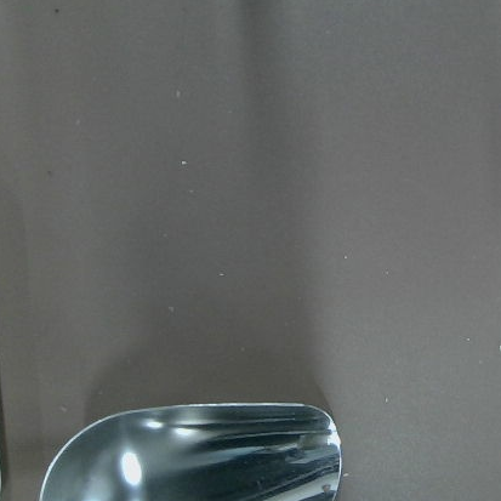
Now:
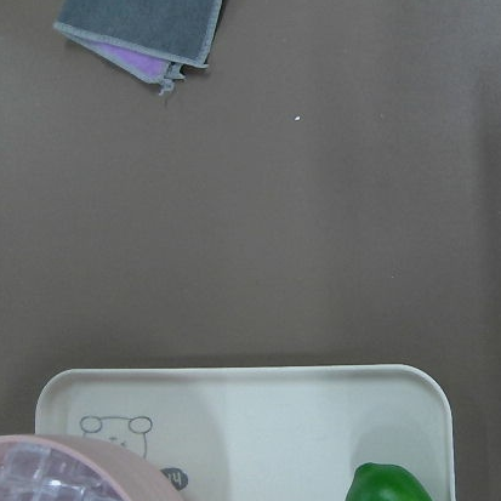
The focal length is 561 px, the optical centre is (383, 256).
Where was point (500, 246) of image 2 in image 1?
[30, 4]
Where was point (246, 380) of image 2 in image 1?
out of view
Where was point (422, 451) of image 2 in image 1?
out of view
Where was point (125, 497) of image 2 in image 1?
out of view
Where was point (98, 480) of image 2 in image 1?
out of view
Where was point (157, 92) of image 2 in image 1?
out of view
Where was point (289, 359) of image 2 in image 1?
out of view
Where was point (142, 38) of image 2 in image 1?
out of view
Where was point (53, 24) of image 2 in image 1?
out of view
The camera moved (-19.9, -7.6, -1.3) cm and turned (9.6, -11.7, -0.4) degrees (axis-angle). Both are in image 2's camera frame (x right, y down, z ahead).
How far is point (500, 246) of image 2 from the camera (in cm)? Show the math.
In image 1: (30, 4)
Lens distortion: small
Without the rotation = (30, 4) rotated by (-9.6, 11.7, 0.4) degrees = (189, 126)
Shift in x = 189 - 500 = -311 px
Pixels from centre = 189 - 383 = -194 px
Depth = (focal length × move right - pixels from centre × move ahead) / shift = (561 × (-19.9) - (-194) × (-1.3)) / (-311) = (-11163.9 - 252.2) / (-311) = -11416.1 / (-311) = 36.7 cm
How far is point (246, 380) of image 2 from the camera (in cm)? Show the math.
In image 1: out of view, so can't triangulate
Depth by eye ≈ 39.2 cm
